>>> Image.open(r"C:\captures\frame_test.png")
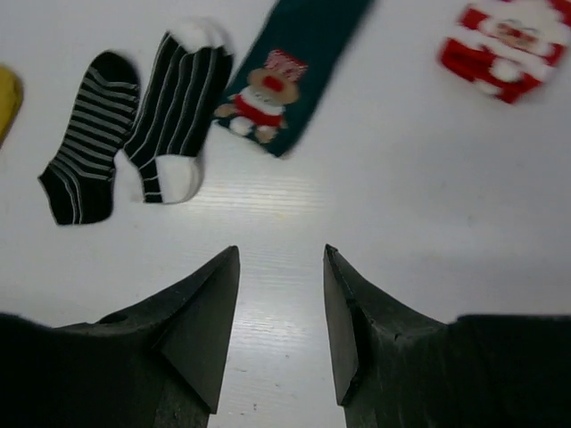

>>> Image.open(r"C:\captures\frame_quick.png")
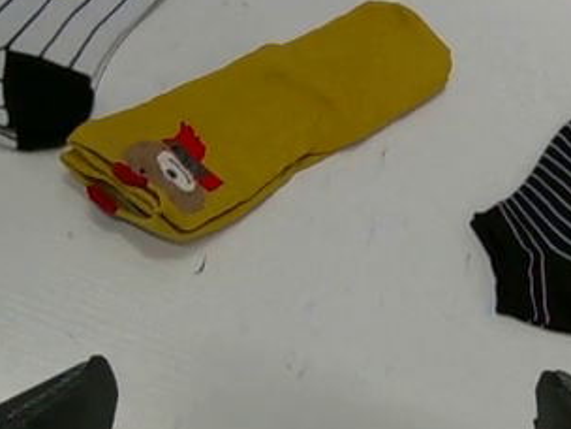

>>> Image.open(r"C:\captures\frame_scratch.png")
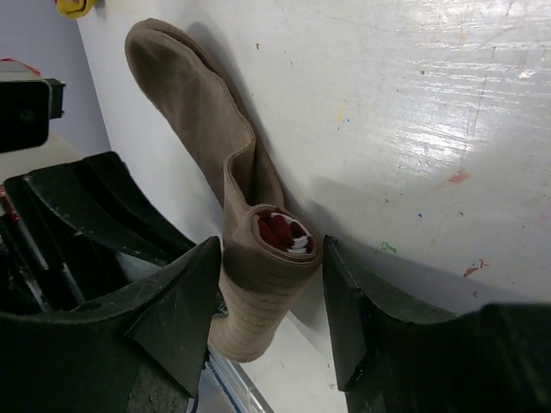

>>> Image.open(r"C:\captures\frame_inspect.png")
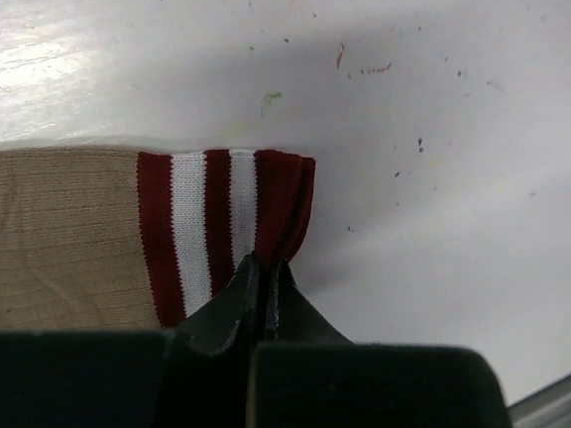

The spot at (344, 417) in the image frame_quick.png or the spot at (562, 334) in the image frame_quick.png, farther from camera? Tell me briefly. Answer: It's the spot at (562, 334) in the image frame_quick.png.
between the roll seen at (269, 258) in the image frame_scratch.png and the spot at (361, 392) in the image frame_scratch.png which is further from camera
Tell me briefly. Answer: The roll seen at (269, 258) in the image frame_scratch.png is further.
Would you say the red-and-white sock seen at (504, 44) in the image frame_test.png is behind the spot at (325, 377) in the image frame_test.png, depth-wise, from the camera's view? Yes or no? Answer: No.
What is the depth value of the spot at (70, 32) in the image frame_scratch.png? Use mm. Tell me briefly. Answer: 533 mm from the camera.
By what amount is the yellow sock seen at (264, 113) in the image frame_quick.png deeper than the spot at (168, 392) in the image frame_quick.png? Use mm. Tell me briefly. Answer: The yellow sock seen at (264, 113) in the image frame_quick.png sits 82 mm further back.
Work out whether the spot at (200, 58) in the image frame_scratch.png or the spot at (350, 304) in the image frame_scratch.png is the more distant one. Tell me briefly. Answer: The spot at (200, 58) in the image frame_scratch.png is further.
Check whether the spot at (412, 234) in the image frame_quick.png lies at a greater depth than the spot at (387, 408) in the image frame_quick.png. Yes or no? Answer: Yes.
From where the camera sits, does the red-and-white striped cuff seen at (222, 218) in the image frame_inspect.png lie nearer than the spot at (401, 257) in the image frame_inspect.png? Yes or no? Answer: Yes.
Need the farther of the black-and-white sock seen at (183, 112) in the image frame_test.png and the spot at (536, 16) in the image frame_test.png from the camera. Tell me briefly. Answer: That's the black-and-white sock seen at (183, 112) in the image frame_test.png.
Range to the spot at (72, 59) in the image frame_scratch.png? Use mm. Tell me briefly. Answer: 548 mm from the camera.
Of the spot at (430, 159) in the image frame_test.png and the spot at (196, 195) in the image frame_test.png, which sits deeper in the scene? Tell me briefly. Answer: The spot at (196, 195) in the image frame_test.png, it's more distant.
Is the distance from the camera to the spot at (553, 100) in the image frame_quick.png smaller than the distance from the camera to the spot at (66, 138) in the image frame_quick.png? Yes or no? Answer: No.
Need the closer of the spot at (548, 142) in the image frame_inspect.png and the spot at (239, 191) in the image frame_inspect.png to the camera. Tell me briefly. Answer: The spot at (239, 191) in the image frame_inspect.png, I think.
